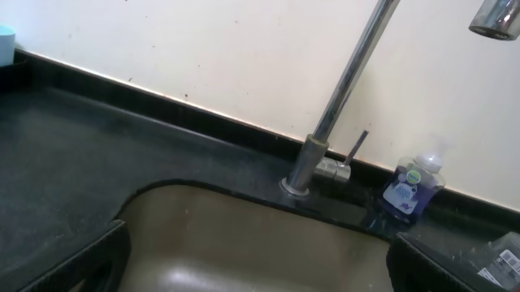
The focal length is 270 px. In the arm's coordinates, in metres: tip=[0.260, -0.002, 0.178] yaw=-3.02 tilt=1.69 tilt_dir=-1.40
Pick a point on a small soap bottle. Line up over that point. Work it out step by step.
Small soap bottle: pixel (412, 186)
Where the gripper would land: below the image
Error right in the image ≈ 0.265 m
Error up in the image ≈ 0.294 m
Image right, in the arm's axes = (cos(yaw), sin(yaw)) = (cos(-3.02), sin(-3.02)) = (-0.993, -0.121)
Image up, in the arm's axes = (-sin(yaw), cos(yaw)) = (0.121, -0.993)
Move = error right · image right + error up · image up = 0.265 · (-0.993, -0.121) + 0.294 · (0.121, -0.993) = (-0.228, -0.324) m
Target = tip + move = (0.260, -0.002) + (-0.228, -0.324) = (0.032, -0.326) m
Length of the move = √((-0.228)² + (-0.324)²) = 0.396 m
Lined up before the move (within 0.02 m)? 0.396 ≥ 0.02, so no
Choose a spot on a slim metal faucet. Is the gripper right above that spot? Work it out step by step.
Slim metal faucet: pixel (341, 88)
Where the gripper would land: below the image
Error right in the image ≈ 0.086 m
Error up in the image ≈ 0.273 m
Image right, in the arm's axes = (cos(yaw), sin(yaw)) = (cos(-3.02), sin(-3.02)) = (-0.993, -0.121)
Image up, in the arm's axes = (-sin(yaw), cos(yaw)) = (0.121, -0.993)
Move = error right · image right + error up · image up = 0.086 · (-0.993, -0.121) + 0.273 · (0.121, -0.993) = (-0.052, -0.281) m
Target = tip + move = (0.260, -0.002) + (-0.052, -0.281) = (0.208, -0.283) m
Length of the move = √((-0.052)² + (-0.281)²) = 0.286 m
Lined up (within 0.02 m)? 0.286 ≥ 0.02, so no
